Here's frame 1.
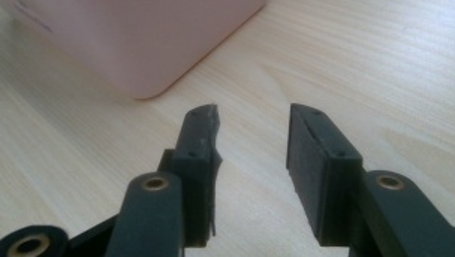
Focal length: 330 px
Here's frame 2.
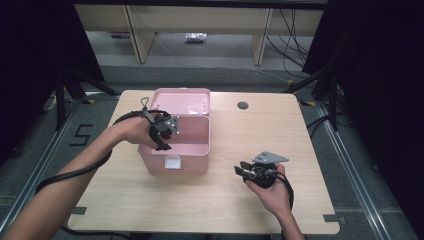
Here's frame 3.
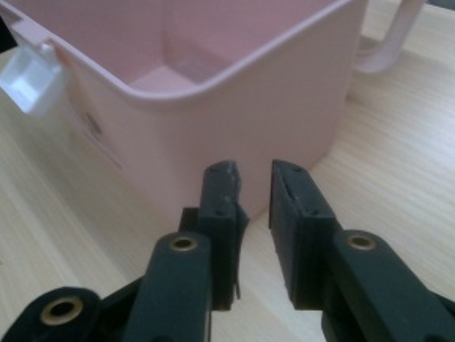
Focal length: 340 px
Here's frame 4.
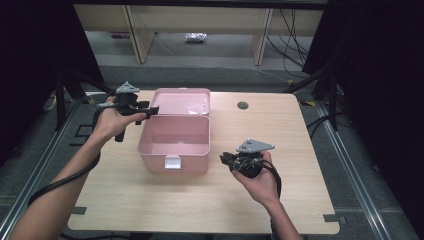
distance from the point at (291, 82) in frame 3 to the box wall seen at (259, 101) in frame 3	1.0 in
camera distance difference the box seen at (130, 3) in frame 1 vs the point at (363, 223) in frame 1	3.5 in
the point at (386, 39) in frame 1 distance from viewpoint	8.5 in
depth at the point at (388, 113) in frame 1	7.2 in
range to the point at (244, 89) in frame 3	5.7 in
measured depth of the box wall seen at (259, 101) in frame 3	6.3 in
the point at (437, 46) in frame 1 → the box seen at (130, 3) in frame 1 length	7.5 in
